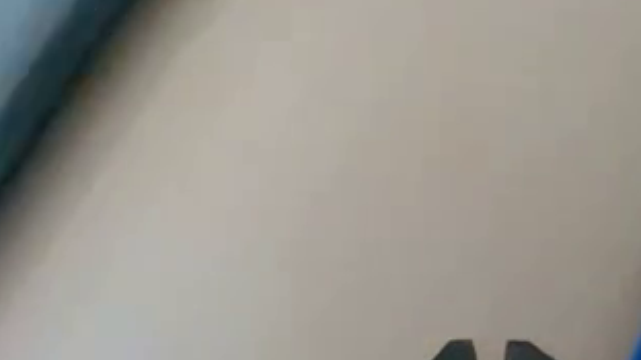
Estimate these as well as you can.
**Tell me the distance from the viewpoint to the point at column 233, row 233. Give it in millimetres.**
230 millimetres

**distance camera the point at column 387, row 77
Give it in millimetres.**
226 millimetres

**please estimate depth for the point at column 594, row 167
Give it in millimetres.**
199 millimetres

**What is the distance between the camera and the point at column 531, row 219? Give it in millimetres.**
201 millimetres

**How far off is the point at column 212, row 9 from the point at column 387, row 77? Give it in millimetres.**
71 millimetres

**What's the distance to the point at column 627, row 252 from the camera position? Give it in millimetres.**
189 millimetres

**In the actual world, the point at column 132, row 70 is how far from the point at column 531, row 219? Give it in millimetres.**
151 millimetres

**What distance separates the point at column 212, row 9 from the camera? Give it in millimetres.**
254 millimetres

